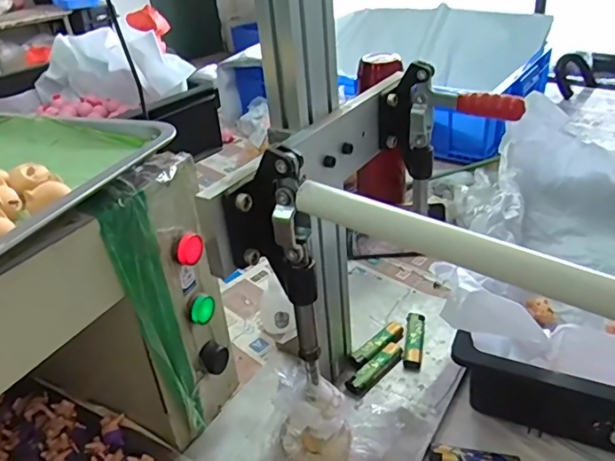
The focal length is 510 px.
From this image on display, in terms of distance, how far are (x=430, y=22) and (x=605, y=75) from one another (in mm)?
577

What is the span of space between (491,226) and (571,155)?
239 mm

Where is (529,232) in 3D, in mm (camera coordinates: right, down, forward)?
(302, 3, 700)

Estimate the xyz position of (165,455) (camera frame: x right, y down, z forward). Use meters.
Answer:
(-0.133, 0.211, 0.482)

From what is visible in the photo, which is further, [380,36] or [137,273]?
[380,36]

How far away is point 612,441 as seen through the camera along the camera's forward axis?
46.1 cm

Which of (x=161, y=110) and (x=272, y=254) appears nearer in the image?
(x=272, y=254)

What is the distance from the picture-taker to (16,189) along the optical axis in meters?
0.367

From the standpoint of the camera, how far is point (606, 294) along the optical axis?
242mm

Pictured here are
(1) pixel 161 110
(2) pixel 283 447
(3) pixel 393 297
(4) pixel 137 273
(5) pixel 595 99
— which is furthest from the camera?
(5) pixel 595 99

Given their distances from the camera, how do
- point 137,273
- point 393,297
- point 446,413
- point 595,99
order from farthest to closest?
point 595,99, point 393,297, point 446,413, point 137,273

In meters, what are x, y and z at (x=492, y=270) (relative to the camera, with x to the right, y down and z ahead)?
(0.096, 0.021, 0.265)

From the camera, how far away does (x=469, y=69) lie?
127.5 centimetres

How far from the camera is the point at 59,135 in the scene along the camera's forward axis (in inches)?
18.58

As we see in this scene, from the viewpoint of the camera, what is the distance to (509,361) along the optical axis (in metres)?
0.464

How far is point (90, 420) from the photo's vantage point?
0.519 meters

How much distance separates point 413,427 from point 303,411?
16.0 centimetres

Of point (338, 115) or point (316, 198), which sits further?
point (338, 115)

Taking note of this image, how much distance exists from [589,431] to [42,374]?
56.3 cm

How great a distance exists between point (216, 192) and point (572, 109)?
1.108m

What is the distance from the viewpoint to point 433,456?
1.577 ft

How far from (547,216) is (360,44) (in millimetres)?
842

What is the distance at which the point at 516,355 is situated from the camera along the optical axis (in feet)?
1.535
